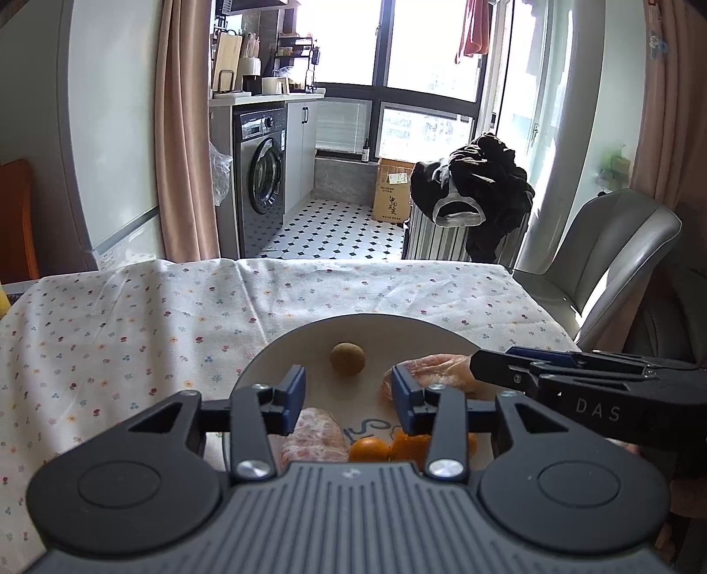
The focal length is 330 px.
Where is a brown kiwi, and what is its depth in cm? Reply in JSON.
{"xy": [348, 359], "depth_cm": 23.3}
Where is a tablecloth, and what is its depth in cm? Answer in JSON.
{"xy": [133, 327], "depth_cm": 27.9}
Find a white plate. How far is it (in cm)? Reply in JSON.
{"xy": [309, 340], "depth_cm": 24.7}
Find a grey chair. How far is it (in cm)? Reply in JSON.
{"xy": [619, 252], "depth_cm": 74.1}
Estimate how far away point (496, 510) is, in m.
0.04
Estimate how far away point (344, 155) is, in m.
2.57
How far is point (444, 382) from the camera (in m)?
0.22
